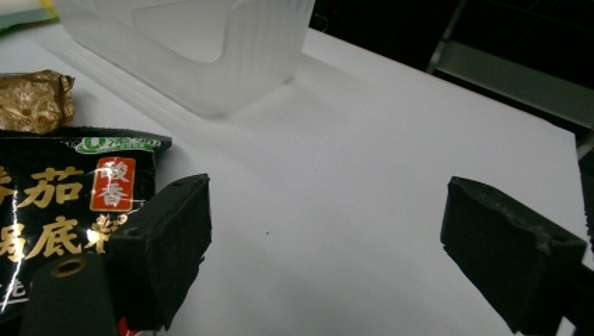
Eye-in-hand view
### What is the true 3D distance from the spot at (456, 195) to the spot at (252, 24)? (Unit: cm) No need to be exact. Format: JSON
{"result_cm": 19}

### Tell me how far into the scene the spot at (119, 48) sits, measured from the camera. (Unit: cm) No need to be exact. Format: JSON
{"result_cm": 26}

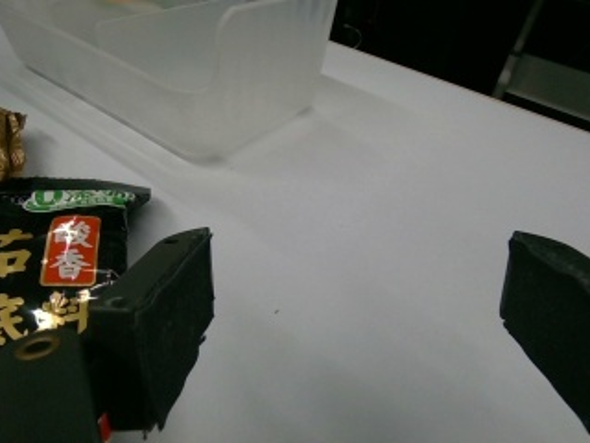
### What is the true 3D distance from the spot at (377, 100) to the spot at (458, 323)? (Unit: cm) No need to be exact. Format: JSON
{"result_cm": 23}

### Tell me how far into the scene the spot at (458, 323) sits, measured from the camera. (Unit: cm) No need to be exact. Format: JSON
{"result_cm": 18}

